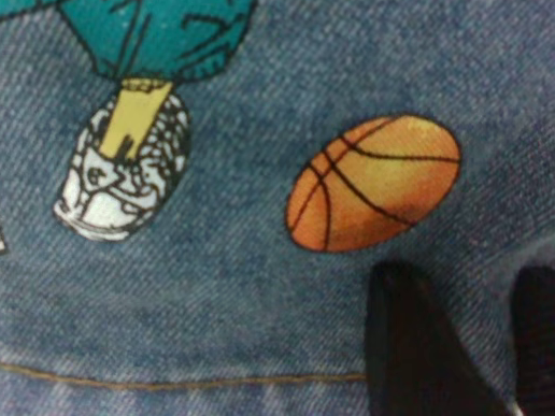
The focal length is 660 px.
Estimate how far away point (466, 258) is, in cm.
11.2
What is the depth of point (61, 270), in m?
0.110
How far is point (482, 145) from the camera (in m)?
0.101
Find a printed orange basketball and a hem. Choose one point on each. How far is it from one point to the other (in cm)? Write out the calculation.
Printed orange basketball: pixel (372, 182), depth ≈ 10.2 cm
Hem: pixel (115, 385), depth ≈ 12.2 cm
Gap across the image ≈ 5.7 cm
Depth gap = 12.2 - 10.2 = 2.0 cm
Distance = √(gap across the image² + depth gap²) = √(5.7² + 2.0²) = 6.0 cm
